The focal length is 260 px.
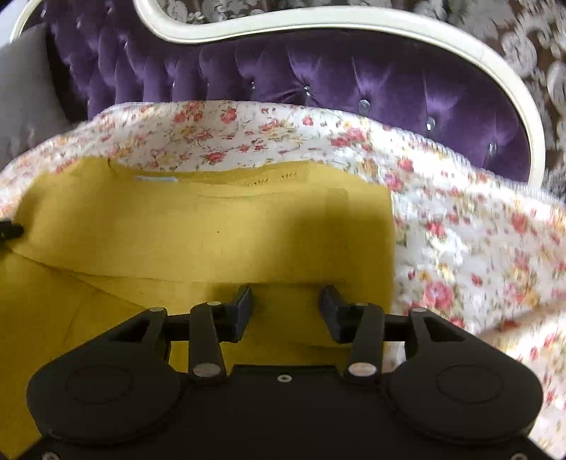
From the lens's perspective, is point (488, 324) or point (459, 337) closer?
point (459, 337)

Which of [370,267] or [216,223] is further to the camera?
[216,223]

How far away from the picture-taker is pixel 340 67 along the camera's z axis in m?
0.30

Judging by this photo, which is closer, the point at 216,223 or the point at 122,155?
the point at 216,223

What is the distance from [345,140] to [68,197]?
1.063 feet

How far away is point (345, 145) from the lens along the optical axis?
280 millimetres

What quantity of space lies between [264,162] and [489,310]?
0.816 feet

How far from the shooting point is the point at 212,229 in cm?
18.5

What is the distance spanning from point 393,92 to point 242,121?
0.21 m

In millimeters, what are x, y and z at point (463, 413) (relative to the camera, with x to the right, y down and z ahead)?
(35, 37, 34)

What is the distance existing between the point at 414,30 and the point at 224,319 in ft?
1.27

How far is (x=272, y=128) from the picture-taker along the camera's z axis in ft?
1.04

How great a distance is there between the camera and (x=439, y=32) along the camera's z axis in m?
0.23

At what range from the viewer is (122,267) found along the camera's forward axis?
0.16 meters

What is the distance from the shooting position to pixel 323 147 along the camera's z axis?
280mm

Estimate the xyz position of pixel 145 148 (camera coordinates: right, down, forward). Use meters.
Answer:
(-0.180, -0.107, 0.292)

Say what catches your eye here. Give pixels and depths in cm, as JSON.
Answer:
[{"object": "garment", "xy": [197, 234], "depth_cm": 18.3}, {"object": "floral bedspread", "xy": [477, 241], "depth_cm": 20.2}, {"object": "purple tufted headboard", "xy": [318, 81], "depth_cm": 32.1}]

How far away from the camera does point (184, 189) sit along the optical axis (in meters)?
0.22
